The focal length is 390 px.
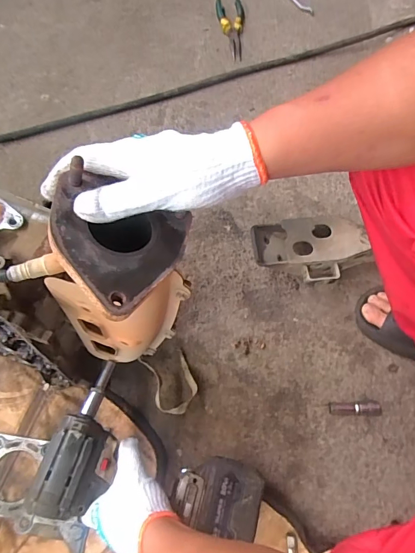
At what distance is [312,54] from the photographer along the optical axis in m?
0.93

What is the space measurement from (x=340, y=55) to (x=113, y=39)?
0.55 m

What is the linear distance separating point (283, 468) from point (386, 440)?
0.17 metres

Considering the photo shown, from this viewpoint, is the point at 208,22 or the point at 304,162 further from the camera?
the point at 208,22

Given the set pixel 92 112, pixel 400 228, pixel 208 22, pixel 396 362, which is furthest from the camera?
pixel 208 22

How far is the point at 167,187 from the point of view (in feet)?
0.97

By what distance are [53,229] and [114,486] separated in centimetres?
34.4

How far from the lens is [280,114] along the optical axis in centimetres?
30.4

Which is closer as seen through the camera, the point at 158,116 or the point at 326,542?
the point at 326,542

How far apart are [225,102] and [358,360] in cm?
61.8

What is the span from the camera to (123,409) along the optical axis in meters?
0.63

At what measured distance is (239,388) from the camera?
65.0 cm

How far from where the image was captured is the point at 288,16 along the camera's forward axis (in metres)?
0.98

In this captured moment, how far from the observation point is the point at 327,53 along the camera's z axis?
36.12 inches

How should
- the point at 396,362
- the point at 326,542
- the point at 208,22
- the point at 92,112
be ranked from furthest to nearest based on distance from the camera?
the point at 208,22
the point at 92,112
the point at 396,362
the point at 326,542

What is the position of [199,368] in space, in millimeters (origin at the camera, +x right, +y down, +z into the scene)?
(-13, 155, 659)

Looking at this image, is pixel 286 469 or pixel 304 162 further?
pixel 286 469

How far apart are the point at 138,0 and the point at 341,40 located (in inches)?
20.73

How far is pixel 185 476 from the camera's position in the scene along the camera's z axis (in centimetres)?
49.7

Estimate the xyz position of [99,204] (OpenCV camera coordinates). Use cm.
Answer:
(-8.2, -5.5, 29.7)

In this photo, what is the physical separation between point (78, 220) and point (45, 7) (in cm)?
99.7

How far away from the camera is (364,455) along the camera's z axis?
0.62 metres

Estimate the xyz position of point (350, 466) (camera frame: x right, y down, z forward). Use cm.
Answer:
(22.5, 29.9, 61.4)
